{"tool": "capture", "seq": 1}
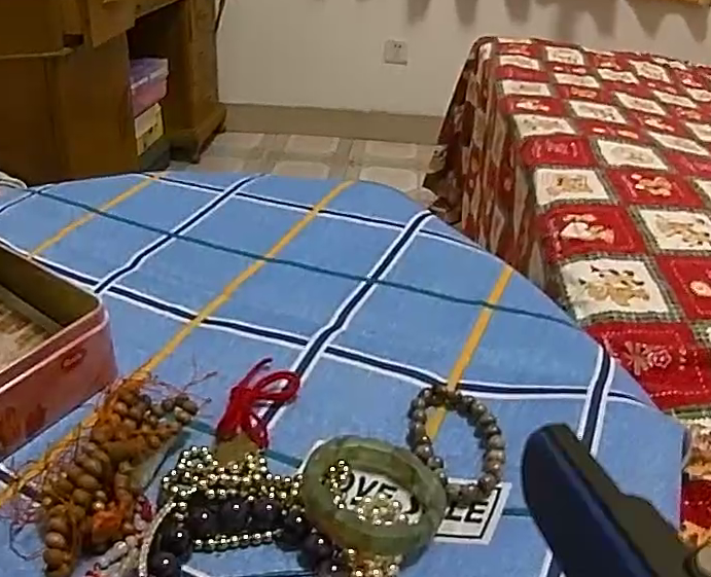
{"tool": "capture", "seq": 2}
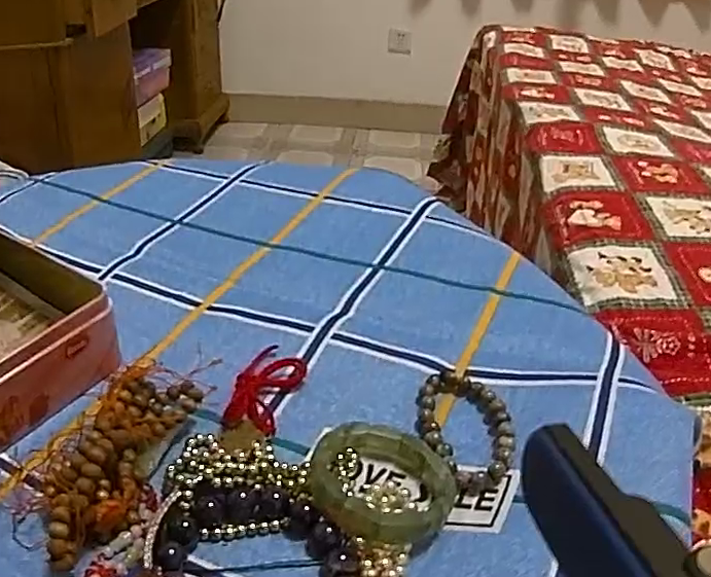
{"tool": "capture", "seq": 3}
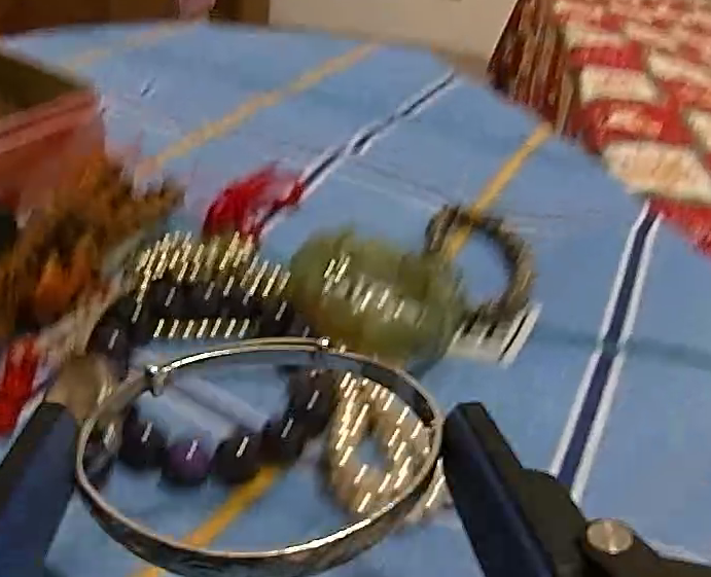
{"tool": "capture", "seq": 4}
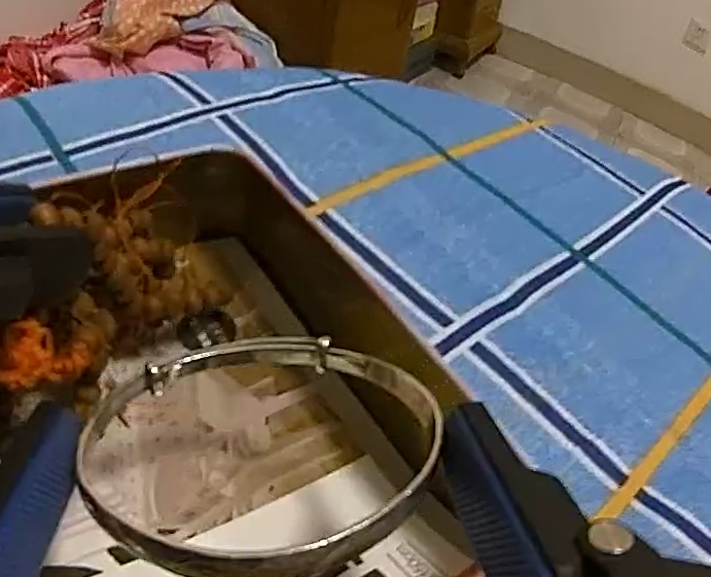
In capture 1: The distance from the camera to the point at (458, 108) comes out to 1.49 meters.
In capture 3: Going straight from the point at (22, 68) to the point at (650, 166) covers 0.42 meters.
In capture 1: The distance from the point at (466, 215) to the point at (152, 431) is 1.09 meters.
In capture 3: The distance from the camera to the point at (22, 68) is 0.32 meters.
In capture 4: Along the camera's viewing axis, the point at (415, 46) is 1.65 meters out.
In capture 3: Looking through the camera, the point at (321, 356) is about 0.15 meters away.
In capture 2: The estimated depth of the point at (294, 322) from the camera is 0.36 meters.
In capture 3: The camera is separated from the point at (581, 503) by 0.16 meters.
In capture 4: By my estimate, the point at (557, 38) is 1.98 meters from the camera.
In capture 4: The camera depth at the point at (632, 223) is 0.28 meters.
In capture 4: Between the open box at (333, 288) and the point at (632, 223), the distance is 0.18 meters.
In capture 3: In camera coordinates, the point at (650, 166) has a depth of 0.41 meters.
